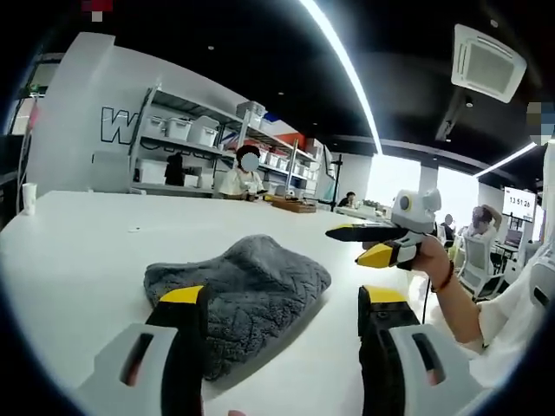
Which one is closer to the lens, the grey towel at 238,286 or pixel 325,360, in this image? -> pixel 325,360
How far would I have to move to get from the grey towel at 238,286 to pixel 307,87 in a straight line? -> about 360cm
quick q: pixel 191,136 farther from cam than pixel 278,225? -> yes
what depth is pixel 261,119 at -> about 296cm
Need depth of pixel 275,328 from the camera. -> about 15cm
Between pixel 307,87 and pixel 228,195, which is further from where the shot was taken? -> pixel 307,87
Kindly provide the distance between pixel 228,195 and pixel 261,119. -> about 195cm
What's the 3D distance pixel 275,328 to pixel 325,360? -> about 7cm
